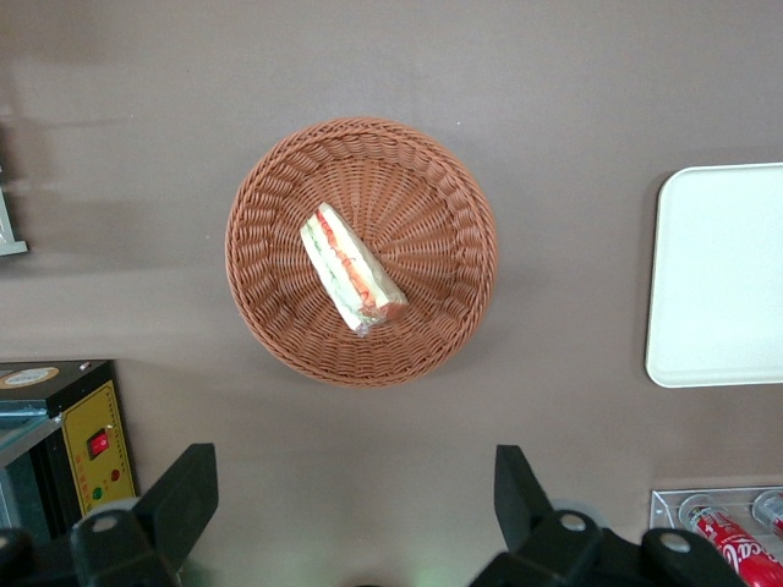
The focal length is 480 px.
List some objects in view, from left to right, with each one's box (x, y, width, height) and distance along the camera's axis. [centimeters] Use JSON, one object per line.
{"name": "black and yellow machine", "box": [0, 360, 136, 183], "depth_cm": 50.3}
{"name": "brown wicker basket", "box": [226, 117, 271, 271], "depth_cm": 53.8}
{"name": "wrapped sandwich", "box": [300, 203, 107, 133], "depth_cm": 46.1}
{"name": "white tray", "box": [647, 164, 136, 224], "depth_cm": 57.3}
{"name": "red soda can", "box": [679, 494, 104, 93], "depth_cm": 59.1}

